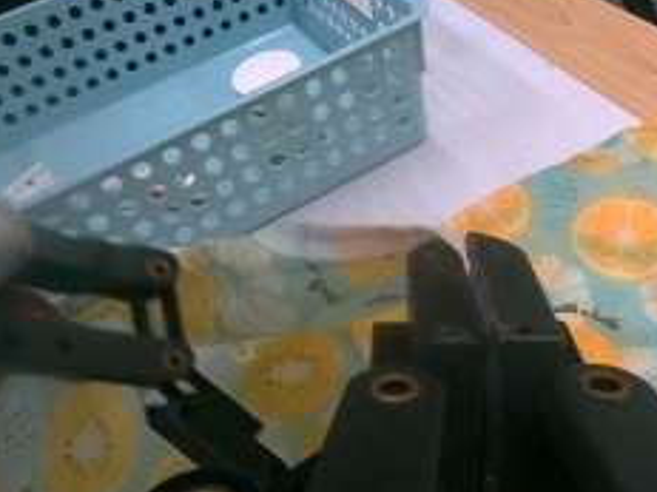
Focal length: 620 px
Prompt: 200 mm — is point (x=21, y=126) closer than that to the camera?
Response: no

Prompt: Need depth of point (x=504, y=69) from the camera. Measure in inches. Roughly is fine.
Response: The camera is 15 in from point (x=504, y=69).

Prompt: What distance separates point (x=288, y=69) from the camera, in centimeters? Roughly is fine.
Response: Its depth is about 34 cm.

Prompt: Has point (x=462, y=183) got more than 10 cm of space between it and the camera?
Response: yes

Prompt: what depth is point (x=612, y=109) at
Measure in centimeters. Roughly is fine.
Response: Maybe 34 cm.

